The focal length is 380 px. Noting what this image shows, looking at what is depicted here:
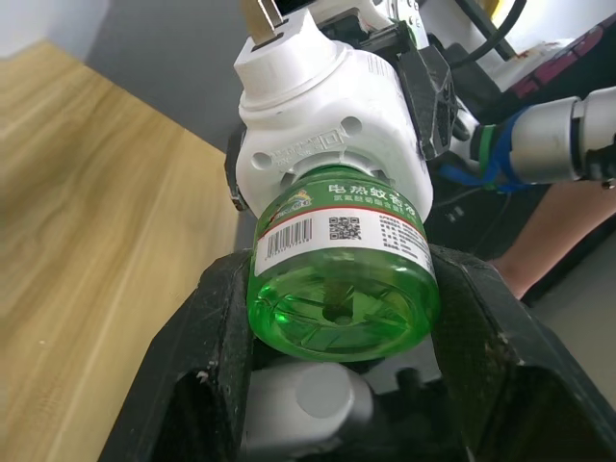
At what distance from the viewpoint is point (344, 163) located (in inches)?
4.08

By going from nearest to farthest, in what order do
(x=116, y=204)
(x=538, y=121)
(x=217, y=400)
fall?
(x=217, y=400)
(x=538, y=121)
(x=116, y=204)

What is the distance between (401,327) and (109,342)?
30.1 centimetres

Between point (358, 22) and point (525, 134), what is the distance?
0.612ft

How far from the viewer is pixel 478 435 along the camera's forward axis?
0.214 ft

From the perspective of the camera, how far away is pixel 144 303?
351mm

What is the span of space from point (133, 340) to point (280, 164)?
11.14 inches

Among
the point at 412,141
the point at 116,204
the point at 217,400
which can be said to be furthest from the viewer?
the point at 116,204

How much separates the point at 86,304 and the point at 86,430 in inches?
3.94

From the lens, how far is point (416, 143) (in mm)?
105

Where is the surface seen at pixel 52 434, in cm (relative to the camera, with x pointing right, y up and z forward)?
(-17.0, -13.7, 24.9)

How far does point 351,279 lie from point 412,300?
1.4 cm

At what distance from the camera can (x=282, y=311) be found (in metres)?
0.078

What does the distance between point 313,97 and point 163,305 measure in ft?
1.056

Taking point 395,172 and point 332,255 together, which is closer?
point 332,255

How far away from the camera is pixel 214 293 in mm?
72

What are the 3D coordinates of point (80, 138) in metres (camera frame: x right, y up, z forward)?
(-0.271, 0.109, 0.448)

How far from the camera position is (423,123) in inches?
4.22

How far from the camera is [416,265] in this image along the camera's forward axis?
71mm

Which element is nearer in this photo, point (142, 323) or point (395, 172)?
point (395, 172)

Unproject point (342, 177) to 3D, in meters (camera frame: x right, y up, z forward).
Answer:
(0.008, 0.011, 0.082)

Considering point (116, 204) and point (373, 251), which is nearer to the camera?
point (373, 251)

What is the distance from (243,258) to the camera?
8.3 centimetres
